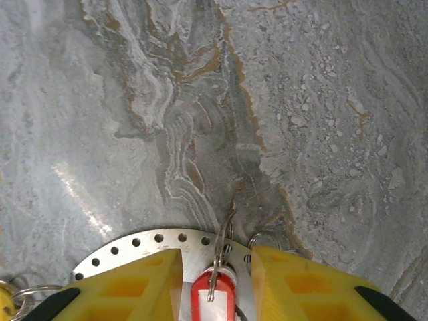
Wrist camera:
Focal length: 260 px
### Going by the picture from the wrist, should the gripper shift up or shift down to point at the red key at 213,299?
down

